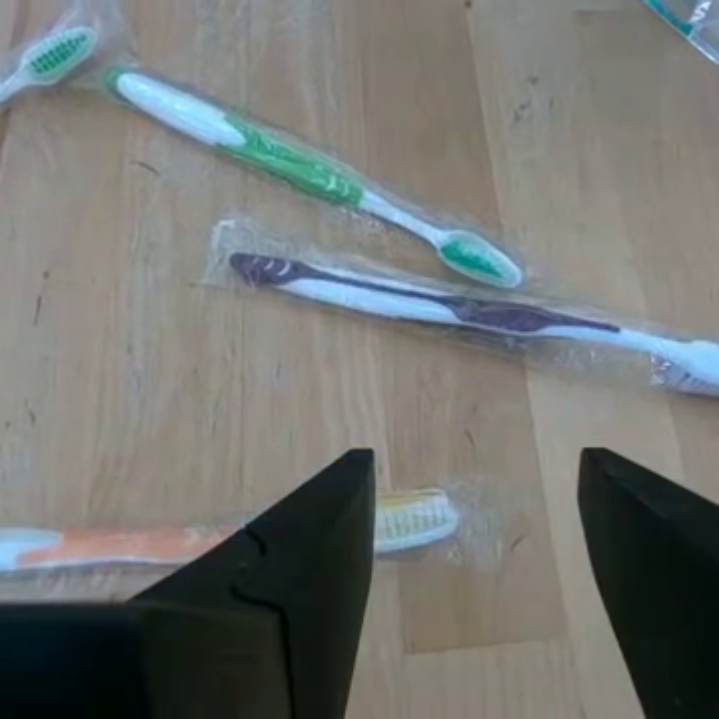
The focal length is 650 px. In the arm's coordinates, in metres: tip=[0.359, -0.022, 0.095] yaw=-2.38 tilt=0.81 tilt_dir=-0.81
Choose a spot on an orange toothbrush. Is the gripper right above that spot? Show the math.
Orange toothbrush: pixel (72, 544)
Where the gripper would land: (451, 558)
Offset right in the image: about -0.110 m
Offset up in the image: about 0.003 m
Image right, in the arm's axes = (cos(yaw), sin(yaw)) = (cos(-2.38), sin(-2.38)) = (-0.724, -0.690)
Image up, in the arm's axes = (-sin(yaw), cos(yaw)) = (0.690, -0.724)
Move = offset right * image right + offset up * image up = -0.110 * (-0.724, -0.690) + 0.003 * (0.690, -0.724) = (0.082, 0.074) m
Target = tip + move = (0.359, -0.022) + (0.082, 0.074) = (0.441, 0.052) m
Distance to move = sqrt(0.082^2 + 0.074^2) = 0.110 m
Lined up (within 0.02 m)? 0.110 >= 0.02, so no
